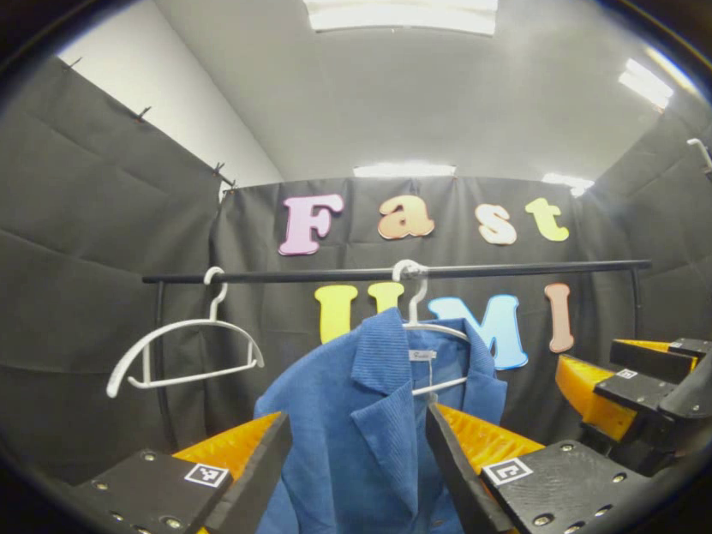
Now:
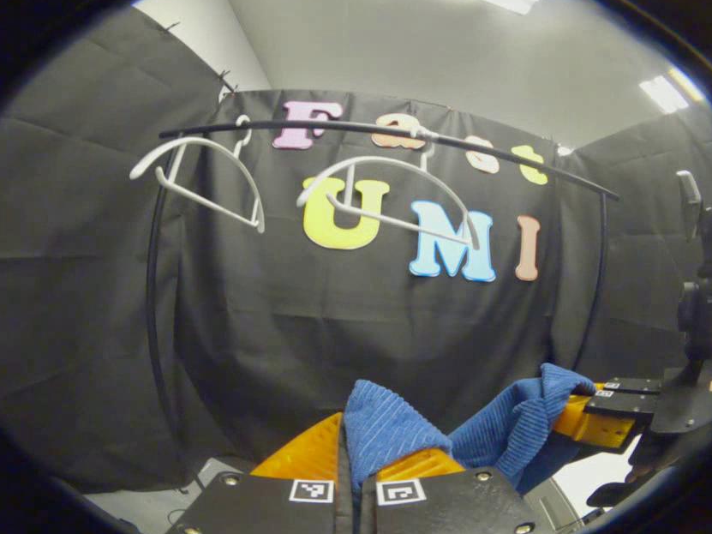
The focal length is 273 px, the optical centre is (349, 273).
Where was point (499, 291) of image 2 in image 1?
[534, 371]
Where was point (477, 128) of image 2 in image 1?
[486, 192]
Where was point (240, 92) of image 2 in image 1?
[239, 188]
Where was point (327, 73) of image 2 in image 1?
[330, 151]
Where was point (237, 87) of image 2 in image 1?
[236, 181]
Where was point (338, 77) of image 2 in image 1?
[339, 154]
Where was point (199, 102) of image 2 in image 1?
[198, 205]
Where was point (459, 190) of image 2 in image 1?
[478, 271]
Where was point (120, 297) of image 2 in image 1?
[149, 408]
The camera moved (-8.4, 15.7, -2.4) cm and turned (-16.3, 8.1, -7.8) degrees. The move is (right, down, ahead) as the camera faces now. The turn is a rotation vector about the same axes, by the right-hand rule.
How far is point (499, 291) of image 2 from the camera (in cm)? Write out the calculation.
In image 1: (534, 371)
Lens distortion: too large to triangulate
Estimated depth ≈ 89.1 cm
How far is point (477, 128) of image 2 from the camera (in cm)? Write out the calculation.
In image 1: (486, 192)
Lens distortion: too large to triangulate
Estimated depth ≈ 107.0 cm
